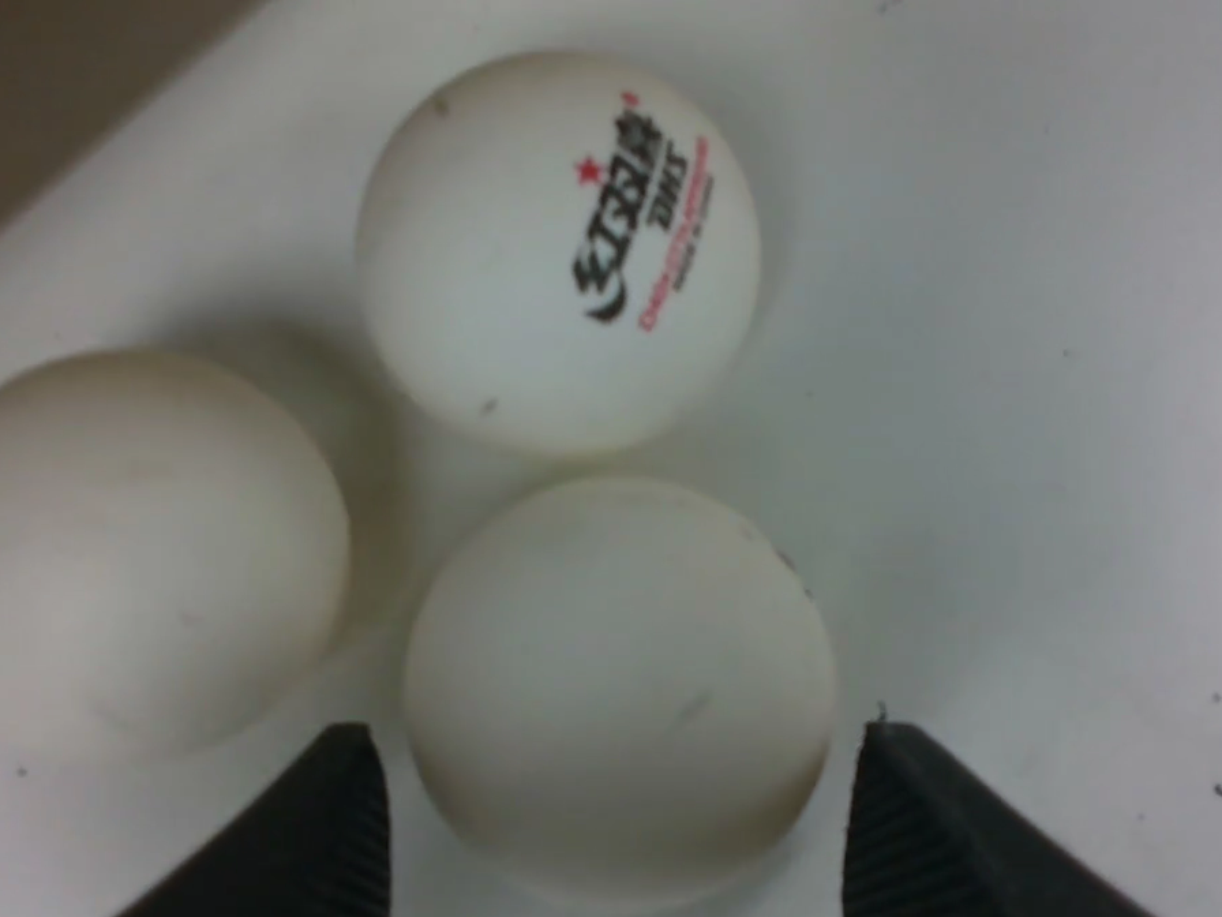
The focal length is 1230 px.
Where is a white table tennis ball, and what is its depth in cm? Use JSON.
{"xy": [559, 250], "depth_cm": 10.5}
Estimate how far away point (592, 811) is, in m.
0.10
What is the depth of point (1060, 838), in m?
0.13
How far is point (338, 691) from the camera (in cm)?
13.8
